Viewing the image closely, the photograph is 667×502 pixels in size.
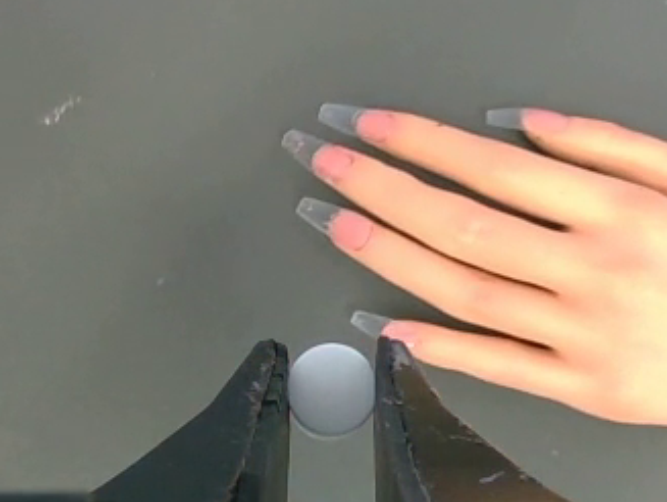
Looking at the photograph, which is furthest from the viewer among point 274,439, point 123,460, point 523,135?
point 523,135

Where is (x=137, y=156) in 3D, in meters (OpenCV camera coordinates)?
(-0.059, -0.028, 0.238)

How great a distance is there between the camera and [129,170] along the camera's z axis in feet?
0.779

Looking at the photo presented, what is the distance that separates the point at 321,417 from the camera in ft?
0.464

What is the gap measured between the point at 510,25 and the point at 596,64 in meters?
0.032

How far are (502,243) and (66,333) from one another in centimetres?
12.8

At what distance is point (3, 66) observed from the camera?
9.30 inches

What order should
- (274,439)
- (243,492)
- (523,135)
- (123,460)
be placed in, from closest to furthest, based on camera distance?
(243,492)
(274,439)
(123,460)
(523,135)

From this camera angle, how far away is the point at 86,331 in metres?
0.229

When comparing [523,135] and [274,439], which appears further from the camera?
[523,135]

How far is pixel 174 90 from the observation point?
0.797ft

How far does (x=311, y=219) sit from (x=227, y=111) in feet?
0.139

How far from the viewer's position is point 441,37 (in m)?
0.260

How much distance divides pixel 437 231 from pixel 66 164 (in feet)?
0.364

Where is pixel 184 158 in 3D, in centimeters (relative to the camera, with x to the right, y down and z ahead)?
(-4.5, -2.8, 24.0)

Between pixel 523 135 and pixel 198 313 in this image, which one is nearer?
pixel 198 313

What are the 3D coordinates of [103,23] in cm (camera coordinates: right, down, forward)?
(-7.1, -6.9, 24.3)

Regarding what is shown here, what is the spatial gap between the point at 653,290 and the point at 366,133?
0.310 feet

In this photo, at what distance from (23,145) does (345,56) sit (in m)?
0.102

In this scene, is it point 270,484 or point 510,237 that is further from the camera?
point 510,237

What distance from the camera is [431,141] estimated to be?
237mm

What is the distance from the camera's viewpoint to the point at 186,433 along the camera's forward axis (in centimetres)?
9.9

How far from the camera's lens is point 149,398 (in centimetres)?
22.9
